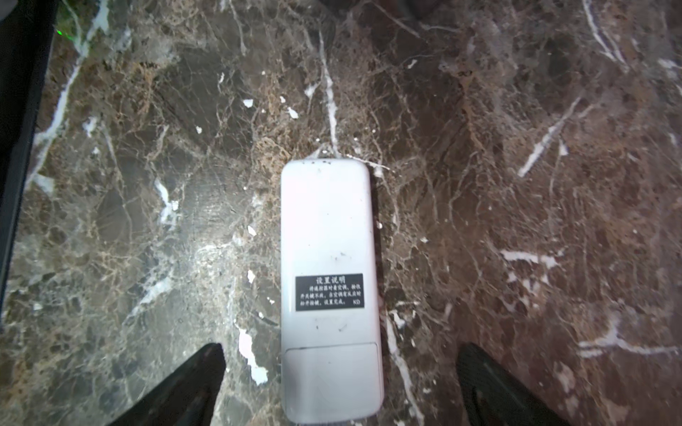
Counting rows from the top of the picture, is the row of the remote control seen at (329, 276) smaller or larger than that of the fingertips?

Smaller.

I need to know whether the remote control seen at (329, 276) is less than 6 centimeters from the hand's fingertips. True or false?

True.

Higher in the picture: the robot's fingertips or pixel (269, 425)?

The robot's fingertips.

